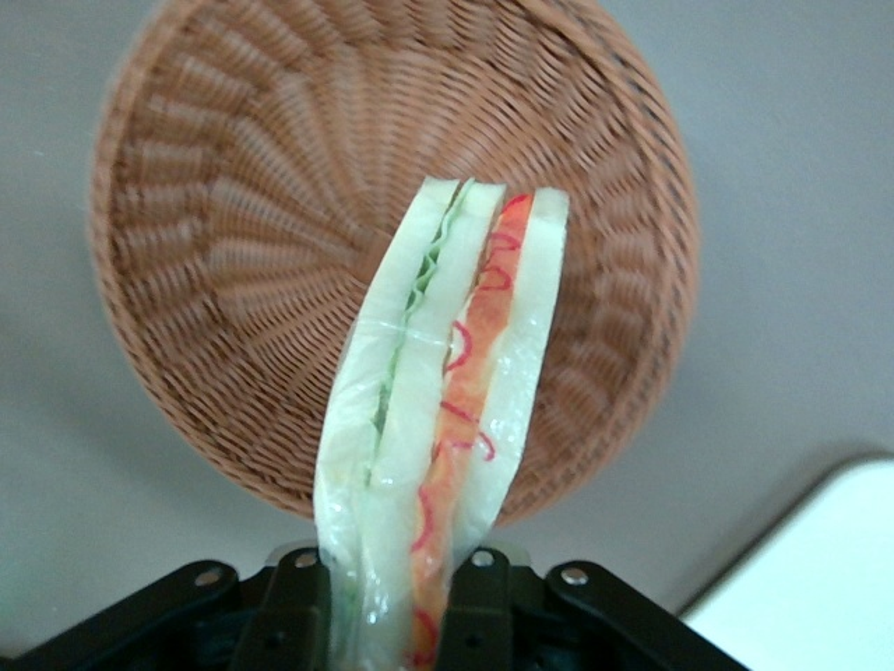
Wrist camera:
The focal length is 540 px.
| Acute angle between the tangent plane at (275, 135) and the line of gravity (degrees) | 88 |
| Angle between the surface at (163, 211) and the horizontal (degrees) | 58 |
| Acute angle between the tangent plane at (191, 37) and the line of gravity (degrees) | 36 |
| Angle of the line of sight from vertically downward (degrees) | 19 |
